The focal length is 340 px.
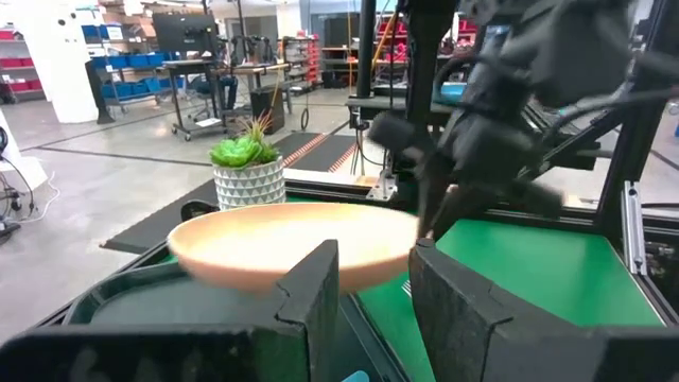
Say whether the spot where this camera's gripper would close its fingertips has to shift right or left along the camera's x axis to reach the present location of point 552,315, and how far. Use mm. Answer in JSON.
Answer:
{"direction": "right", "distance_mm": 28}

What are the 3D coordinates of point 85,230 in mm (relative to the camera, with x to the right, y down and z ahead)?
(-1934, 272, 2558)

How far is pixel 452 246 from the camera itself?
616 millimetres

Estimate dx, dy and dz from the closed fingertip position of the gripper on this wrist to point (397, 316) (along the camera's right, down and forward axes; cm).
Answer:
(6.5, 14.8, 36.0)

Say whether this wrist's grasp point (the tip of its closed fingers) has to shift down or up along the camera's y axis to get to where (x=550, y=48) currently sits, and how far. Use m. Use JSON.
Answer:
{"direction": "up", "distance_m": 0.118}

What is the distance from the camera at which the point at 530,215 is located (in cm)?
67.8

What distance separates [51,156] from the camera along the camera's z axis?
4177 mm

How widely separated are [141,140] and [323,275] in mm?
5521

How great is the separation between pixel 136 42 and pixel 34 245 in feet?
12.592

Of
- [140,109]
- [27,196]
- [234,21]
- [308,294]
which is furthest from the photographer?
[140,109]

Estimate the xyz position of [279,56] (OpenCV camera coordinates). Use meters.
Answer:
(-0.993, -2.175, 5.404)

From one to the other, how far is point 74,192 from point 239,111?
7.933 ft

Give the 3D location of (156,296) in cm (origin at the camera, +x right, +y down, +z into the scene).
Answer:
(-27.6, 15.1, 50.7)

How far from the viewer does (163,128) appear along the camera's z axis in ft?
17.172

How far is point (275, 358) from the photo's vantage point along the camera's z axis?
40mm

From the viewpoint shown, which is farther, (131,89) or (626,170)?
(131,89)

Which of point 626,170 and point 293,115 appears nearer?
point 626,170

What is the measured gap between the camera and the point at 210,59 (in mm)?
4600

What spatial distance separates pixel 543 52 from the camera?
0.232 meters

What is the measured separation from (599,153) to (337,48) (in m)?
5.345

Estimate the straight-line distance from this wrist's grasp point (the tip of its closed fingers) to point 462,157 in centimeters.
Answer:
19.1

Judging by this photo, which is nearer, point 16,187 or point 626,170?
point 626,170

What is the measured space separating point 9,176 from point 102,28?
2885 millimetres

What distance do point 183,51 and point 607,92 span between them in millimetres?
5126

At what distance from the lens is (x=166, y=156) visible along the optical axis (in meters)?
4.114

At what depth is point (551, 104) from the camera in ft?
0.782

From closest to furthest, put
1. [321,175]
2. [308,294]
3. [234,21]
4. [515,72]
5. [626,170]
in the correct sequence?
[308,294] < [515,72] < [626,170] < [321,175] < [234,21]
